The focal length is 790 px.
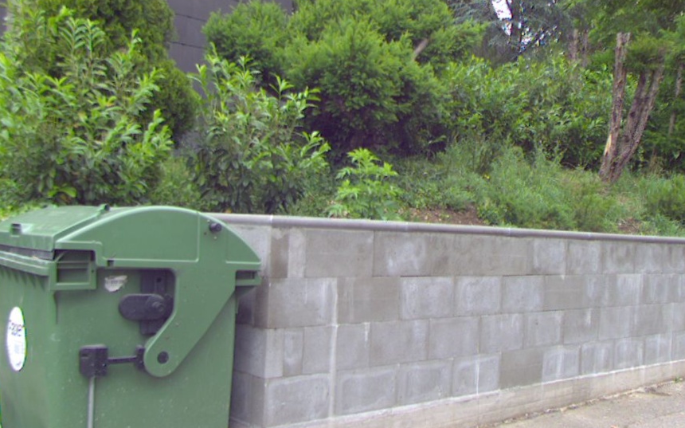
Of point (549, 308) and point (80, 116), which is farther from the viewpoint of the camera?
point (549, 308)

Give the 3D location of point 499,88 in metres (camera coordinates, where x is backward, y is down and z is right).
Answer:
(-11.19, -1.69, 2.19)

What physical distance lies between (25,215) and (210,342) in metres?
1.22

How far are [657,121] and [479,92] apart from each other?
3.73 meters

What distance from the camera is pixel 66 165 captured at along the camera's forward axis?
5.27 m

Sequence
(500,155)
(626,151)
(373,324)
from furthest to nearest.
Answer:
(626,151), (500,155), (373,324)

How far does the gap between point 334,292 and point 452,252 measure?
98 centimetres

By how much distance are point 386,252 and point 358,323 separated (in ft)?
1.44

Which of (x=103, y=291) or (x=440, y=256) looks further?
(x=440, y=256)

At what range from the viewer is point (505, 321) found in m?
5.35

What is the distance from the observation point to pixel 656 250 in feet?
21.9

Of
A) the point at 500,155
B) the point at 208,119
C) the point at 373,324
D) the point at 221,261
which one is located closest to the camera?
the point at 221,261

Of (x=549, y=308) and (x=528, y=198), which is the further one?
(x=528, y=198)

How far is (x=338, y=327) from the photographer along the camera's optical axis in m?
4.35

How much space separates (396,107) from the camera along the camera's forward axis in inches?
292

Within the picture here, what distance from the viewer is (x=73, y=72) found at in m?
5.27

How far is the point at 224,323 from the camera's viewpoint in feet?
12.5

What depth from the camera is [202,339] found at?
3737 mm

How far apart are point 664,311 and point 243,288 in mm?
4397

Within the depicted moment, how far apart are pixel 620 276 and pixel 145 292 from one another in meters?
4.22

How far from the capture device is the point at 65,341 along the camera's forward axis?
336cm

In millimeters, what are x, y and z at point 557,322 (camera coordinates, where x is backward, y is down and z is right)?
(-5744, 761, 1560)

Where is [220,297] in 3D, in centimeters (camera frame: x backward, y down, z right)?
(-369, 38, -57)
